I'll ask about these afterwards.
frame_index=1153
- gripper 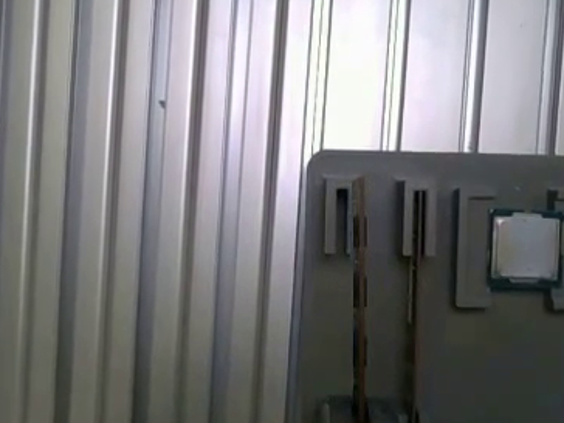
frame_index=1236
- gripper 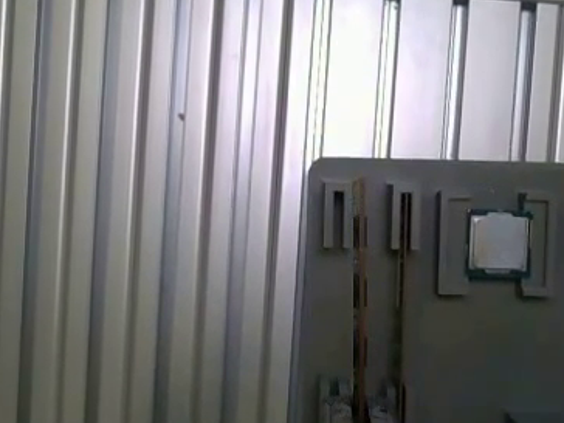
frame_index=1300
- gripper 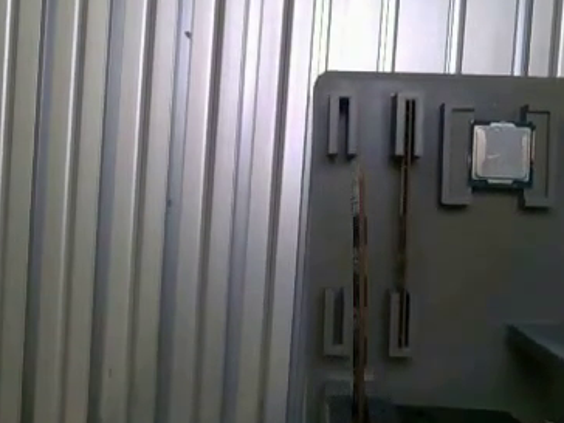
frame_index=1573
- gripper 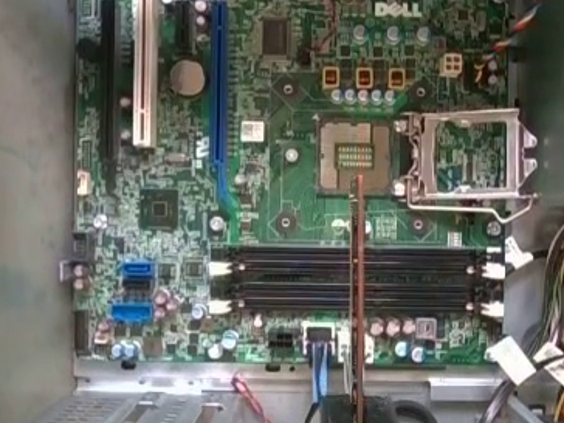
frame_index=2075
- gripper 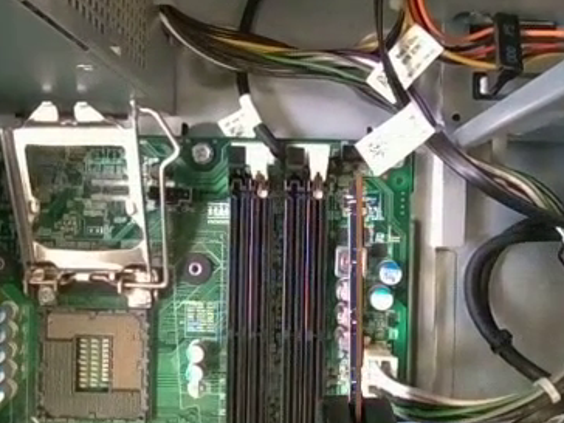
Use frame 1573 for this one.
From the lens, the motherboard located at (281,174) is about 34.7 cm away.
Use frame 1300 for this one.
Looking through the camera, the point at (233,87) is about 35.5 cm away.
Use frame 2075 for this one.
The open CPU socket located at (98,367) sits 23.4 cm from the camera.
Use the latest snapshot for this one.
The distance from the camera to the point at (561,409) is 18.9 cm.
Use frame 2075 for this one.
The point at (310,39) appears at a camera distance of 24.2 cm.
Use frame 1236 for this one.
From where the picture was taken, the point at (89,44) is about 35.6 cm away.
